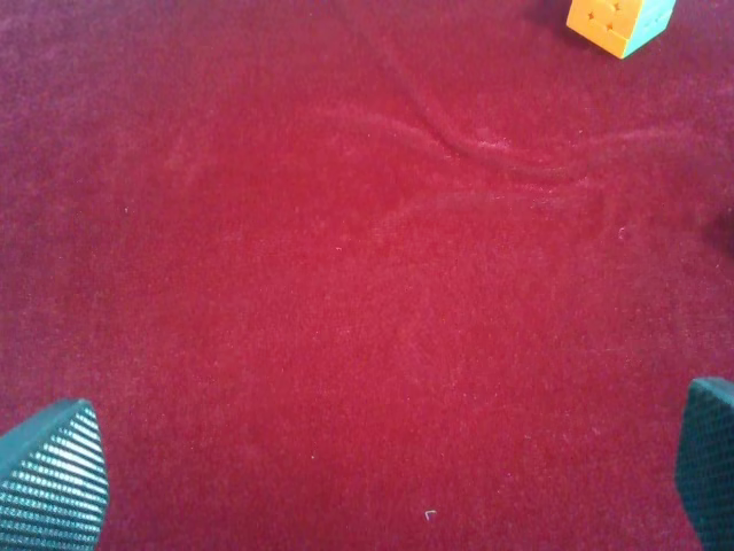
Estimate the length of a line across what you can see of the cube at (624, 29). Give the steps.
Actual size ≈ 7.1 cm
Opposite edges: (572, 29), (663, 29)
Size in the image = 663 − 572 = 91 px
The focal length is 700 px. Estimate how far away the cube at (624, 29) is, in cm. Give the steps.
Distance from the camera = focal length × actual size / size in the image = 700 × 7.1 / 91 = 54.6 cm
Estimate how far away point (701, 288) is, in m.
0.434
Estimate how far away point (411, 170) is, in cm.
48.4
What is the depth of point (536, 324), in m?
0.417
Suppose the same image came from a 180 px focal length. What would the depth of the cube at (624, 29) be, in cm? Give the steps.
Distance from the camera = focal length × actual size / size in the image = 180 × 7.1 / 91 = 14.0 cm
